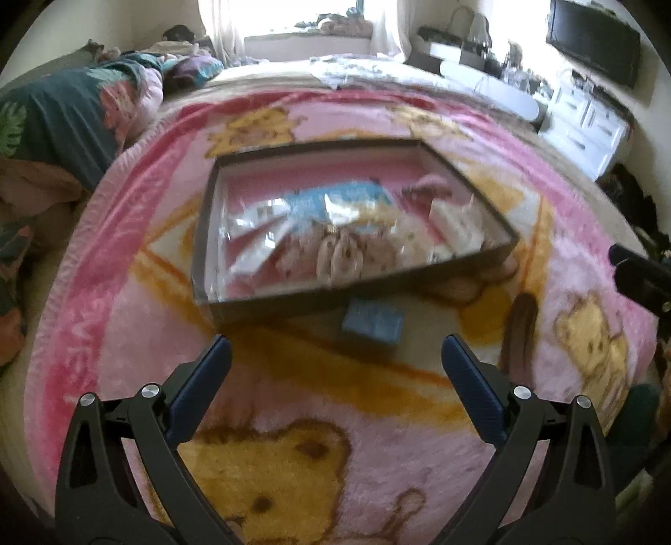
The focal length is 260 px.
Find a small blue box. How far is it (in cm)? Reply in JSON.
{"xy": [373, 320], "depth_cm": 17.1}
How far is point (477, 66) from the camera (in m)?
1.447
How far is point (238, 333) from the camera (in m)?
0.184
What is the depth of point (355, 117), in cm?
48.0
